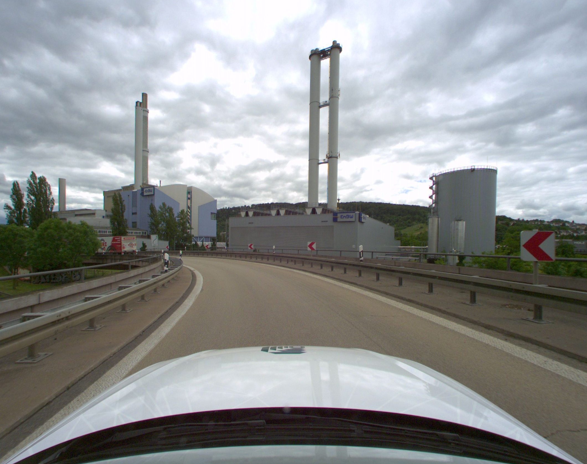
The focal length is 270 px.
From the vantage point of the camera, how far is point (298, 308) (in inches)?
248

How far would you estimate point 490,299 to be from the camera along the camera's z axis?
621cm

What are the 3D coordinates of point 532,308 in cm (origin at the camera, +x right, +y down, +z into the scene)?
(456, 145, 531)

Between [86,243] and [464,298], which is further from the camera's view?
[86,243]

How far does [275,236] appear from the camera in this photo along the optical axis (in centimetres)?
6834

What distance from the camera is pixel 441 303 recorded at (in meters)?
5.92

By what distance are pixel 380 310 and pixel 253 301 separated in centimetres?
327

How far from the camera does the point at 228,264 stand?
2293 cm

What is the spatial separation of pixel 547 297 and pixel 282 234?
63.5 meters

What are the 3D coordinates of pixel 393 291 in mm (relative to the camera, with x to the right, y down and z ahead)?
(2833, 1652, 7680)

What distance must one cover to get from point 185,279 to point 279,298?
699 centimetres

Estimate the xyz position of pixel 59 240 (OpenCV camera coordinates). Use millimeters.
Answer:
(-28968, 962, 31729)

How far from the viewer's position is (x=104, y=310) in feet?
14.9

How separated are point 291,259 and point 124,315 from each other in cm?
1334

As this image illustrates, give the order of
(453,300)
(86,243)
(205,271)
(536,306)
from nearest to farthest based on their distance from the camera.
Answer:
(536,306) → (453,300) → (205,271) → (86,243)

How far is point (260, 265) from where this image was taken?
2019 cm

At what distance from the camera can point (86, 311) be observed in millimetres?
4038

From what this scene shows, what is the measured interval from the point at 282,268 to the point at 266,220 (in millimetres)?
53137

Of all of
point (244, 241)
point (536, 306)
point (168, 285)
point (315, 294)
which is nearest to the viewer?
point (536, 306)

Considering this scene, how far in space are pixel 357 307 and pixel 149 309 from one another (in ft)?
16.4

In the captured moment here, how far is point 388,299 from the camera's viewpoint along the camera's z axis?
6.94m

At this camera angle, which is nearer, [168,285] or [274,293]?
[274,293]

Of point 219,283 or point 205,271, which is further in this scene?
point 205,271
